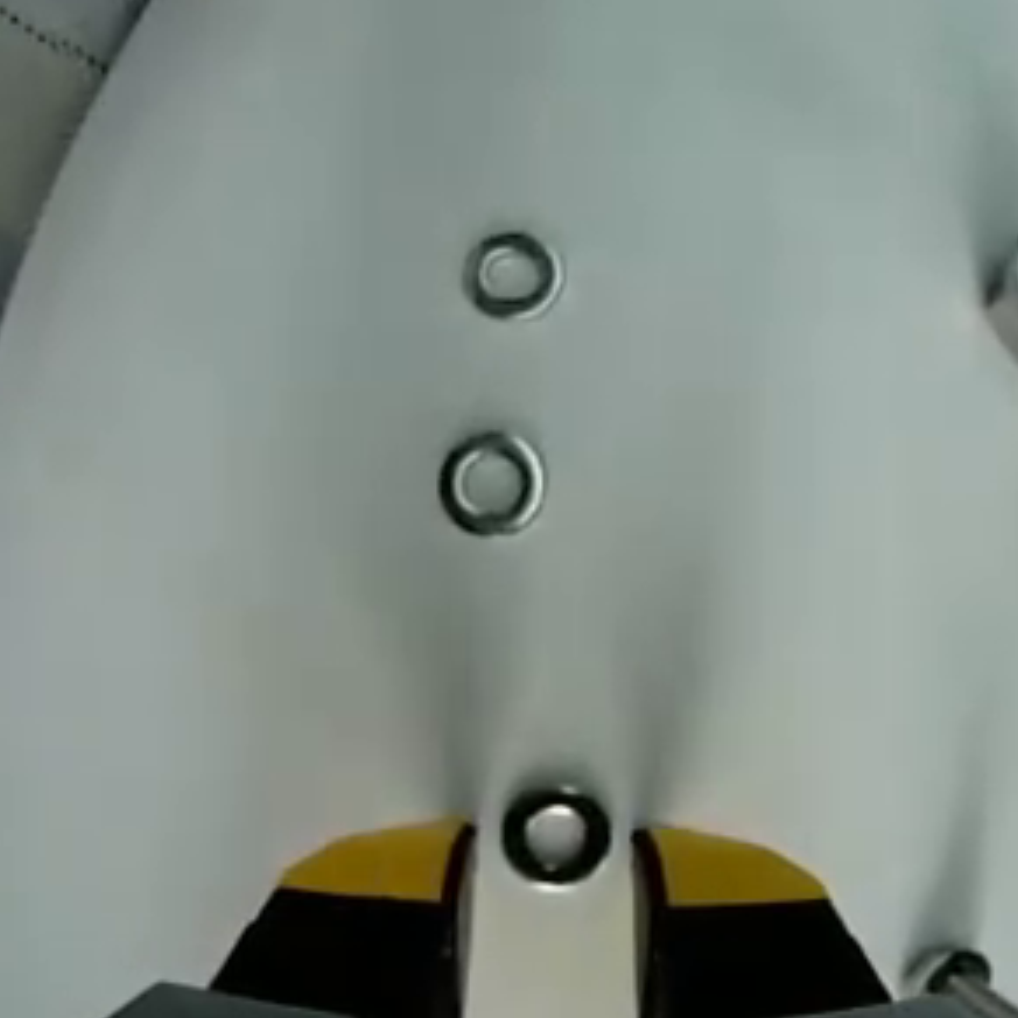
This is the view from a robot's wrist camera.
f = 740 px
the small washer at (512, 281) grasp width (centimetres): 1.9
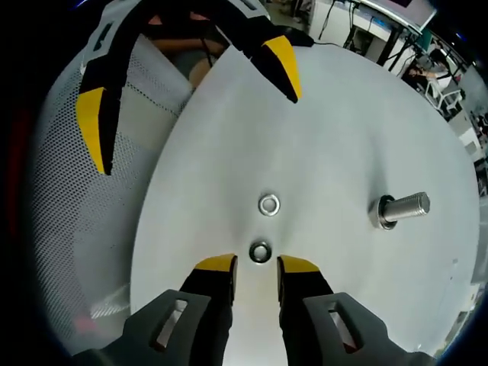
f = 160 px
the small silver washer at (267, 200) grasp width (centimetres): 1.8
